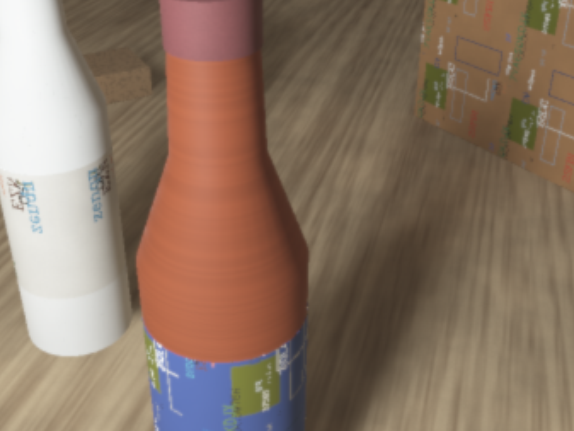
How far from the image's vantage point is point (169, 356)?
254 millimetres

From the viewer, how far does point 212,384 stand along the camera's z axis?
25.3 centimetres

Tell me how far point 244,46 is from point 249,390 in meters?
0.117

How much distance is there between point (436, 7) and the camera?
615 millimetres

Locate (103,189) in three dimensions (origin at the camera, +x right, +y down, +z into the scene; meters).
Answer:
(-0.094, -0.013, 0.376)

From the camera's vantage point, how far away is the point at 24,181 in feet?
1.163

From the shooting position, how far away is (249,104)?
0.720 ft

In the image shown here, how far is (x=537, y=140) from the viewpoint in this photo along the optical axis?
578 millimetres

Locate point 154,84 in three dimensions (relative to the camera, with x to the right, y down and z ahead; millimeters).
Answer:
(-135, -133, 744)

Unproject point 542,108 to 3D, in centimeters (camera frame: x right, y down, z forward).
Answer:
(19.0, -8.0, 56.4)

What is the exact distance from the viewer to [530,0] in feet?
1.774

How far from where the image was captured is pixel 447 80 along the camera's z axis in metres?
0.633

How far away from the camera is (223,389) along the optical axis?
25.4 cm

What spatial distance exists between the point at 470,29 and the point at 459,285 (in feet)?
0.755
